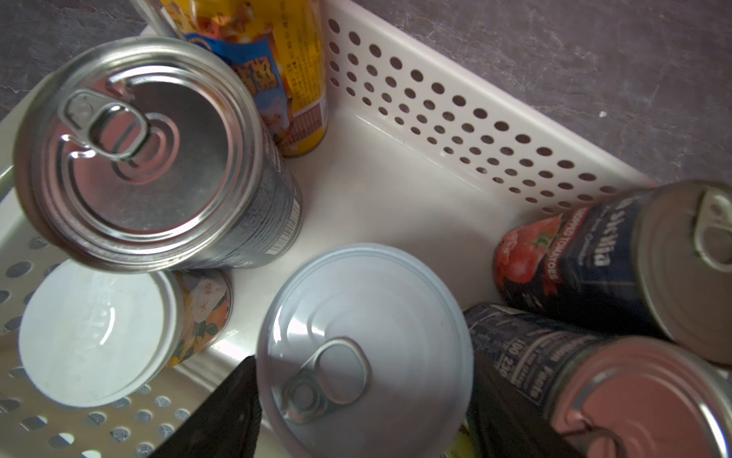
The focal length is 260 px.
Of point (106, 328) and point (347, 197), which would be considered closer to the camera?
point (106, 328)

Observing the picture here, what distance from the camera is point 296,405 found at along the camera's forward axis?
86mm

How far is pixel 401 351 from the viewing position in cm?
8.5

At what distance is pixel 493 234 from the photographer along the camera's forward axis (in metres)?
0.213

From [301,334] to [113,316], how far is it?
0.100 m

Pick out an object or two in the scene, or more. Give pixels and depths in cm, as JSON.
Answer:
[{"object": "pull-tab can", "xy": [364, 318], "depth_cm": 8.6}]

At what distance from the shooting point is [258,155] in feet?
0.326

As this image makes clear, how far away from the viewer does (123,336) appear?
4.64 inches

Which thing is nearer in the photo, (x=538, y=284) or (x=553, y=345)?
(x=553, y=345)

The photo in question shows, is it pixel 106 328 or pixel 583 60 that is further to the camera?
pixel 583 60

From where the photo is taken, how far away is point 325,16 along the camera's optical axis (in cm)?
15.5

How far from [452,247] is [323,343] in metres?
0.152

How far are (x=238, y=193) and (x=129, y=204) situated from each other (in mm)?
40

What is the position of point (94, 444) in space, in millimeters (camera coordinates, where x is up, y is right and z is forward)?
(-98, -128, 123)

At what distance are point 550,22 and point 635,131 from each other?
12.8 cm

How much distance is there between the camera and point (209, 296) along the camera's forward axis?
0.533 ft

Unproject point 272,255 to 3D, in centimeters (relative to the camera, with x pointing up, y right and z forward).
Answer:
(-2.0, -6.1, 17.7)

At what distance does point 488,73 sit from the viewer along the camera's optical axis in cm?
24.1
